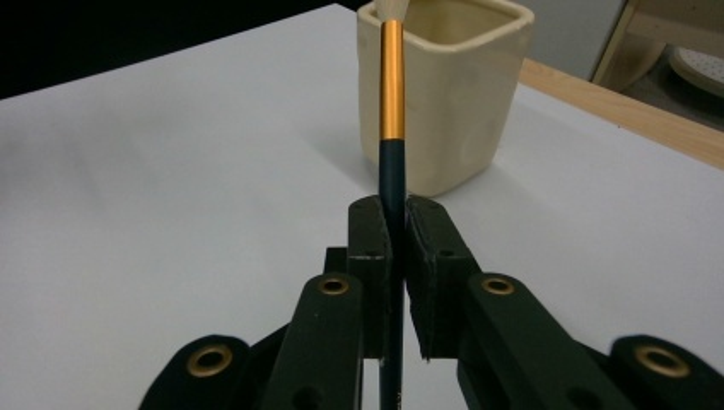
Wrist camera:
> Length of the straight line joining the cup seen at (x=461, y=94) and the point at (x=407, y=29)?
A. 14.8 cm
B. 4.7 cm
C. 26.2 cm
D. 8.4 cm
D
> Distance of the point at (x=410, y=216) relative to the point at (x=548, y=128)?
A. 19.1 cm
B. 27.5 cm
B
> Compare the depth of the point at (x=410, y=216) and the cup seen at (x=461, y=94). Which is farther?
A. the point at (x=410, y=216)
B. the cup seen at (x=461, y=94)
B
